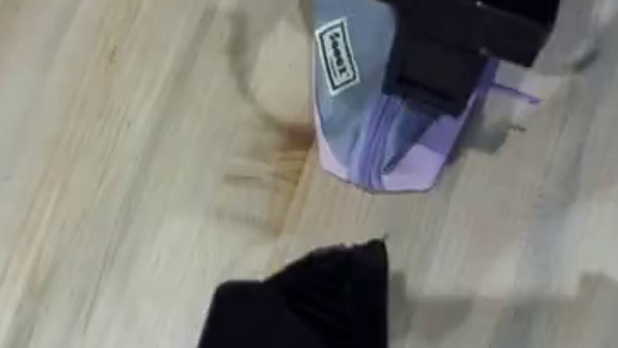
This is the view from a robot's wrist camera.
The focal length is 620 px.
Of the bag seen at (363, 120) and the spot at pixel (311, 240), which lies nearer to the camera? the bag seen at (363, 120)
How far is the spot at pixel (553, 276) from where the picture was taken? 33.8 cm
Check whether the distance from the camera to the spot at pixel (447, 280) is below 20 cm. no
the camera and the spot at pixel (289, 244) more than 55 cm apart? no
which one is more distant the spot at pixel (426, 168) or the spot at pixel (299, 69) the spot at pixel (299, 69)
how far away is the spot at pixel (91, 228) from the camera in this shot 40.3 cm
